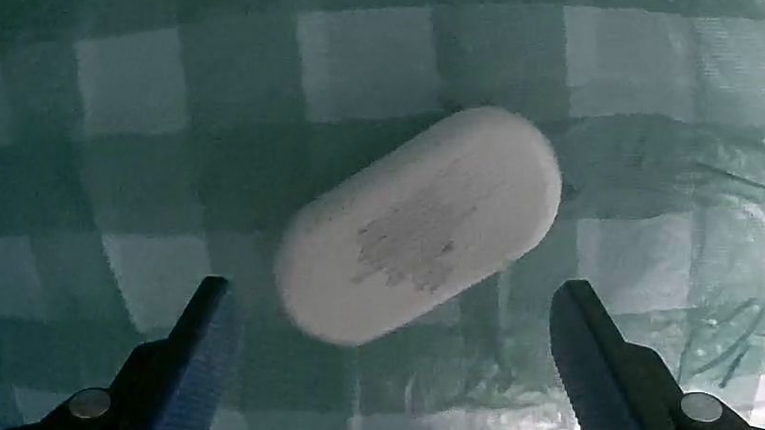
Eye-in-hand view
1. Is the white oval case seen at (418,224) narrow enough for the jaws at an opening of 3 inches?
yes
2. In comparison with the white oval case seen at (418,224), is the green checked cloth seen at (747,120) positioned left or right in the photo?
right
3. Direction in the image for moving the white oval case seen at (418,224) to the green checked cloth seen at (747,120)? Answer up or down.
up
